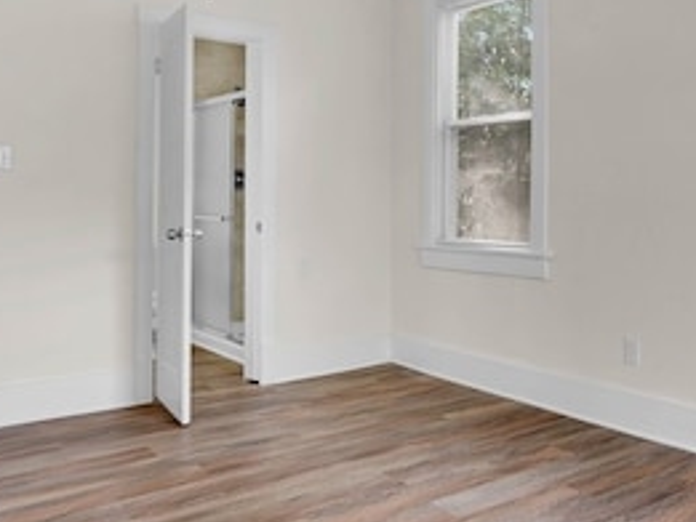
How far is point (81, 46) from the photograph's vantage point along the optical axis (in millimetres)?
4264

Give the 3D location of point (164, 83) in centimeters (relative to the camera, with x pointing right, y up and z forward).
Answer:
(-95, 96, 434)

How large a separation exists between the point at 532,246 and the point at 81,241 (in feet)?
7.78

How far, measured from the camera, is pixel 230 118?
600cm

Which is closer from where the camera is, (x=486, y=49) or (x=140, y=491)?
(x=140, y=491)

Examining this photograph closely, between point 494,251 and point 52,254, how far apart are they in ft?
7.63

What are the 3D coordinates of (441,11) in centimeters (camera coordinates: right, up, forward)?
(59, 156, 477)

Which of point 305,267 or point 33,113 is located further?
point 305,267

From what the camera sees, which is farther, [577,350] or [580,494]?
[577,350]

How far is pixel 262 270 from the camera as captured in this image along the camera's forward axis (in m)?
4.90

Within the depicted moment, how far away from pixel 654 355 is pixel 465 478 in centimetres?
109

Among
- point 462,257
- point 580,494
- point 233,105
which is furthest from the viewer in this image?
point 233,105

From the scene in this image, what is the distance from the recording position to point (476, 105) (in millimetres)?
4691

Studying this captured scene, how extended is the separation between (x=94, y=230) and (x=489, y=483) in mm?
2481

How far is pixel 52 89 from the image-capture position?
13.8 ft

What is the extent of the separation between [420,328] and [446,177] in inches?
39.4

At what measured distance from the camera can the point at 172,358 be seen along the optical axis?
4.26m

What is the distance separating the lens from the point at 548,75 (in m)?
4.01

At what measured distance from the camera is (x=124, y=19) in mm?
4355

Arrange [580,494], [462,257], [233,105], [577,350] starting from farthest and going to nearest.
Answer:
[233,105], [462,257], [577,350], [580,494]

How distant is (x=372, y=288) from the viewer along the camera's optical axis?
5.30 metres

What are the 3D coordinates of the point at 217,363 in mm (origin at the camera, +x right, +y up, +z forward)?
(-851, -683, 5669)

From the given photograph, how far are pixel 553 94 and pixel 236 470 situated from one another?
7.79 ft
